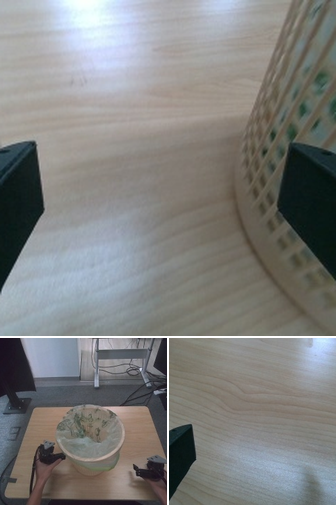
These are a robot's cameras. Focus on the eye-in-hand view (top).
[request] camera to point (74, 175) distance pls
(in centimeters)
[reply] 19.7 cm.
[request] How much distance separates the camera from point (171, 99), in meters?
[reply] 0.252 m.
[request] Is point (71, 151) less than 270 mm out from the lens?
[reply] Yes.
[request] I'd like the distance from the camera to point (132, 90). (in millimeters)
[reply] 251 mm.
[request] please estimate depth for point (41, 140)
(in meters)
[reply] 0.207 m.
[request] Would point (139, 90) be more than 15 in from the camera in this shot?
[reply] No.
